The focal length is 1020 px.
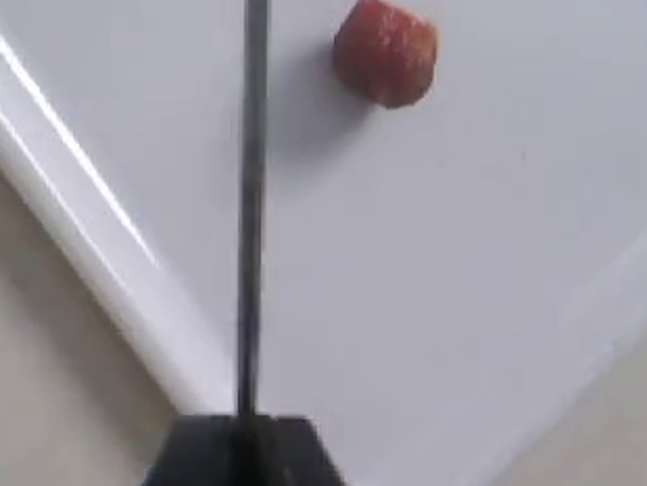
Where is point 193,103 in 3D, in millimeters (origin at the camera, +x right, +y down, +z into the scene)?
(-31, -33, 240)

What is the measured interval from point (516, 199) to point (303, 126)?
2.49 inches

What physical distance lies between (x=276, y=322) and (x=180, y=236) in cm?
3.2

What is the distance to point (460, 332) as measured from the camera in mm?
270

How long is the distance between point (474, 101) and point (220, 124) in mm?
70

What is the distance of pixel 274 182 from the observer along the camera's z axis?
0.249 meters

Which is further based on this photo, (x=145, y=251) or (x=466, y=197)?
(x=466, y=197)

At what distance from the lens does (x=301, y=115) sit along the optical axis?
0.252 m

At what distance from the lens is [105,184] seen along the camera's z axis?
232mm

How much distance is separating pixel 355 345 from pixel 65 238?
7.8 centimetres

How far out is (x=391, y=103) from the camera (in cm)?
24.1

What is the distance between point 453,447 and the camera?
0.269 metres

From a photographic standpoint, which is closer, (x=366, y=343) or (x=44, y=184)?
(x=44, y=184)

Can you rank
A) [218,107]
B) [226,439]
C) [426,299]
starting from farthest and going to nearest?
1. [426,299]
2. [218,107]
3. [226,439]

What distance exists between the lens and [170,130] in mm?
238

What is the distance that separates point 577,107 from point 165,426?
139 millimetres

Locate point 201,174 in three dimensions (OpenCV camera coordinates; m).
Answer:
(-0.029, -0.016, 0.241)

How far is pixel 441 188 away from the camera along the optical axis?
0.267 meters

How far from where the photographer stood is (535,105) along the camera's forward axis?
0.278 meters

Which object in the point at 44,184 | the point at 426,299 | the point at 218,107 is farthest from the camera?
the point at 426,299

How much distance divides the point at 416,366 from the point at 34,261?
0.328 ft

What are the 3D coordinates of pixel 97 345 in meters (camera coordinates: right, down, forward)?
(-0.052, 0.024, 0.233)

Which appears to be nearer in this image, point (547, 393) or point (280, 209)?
point (280, 209)
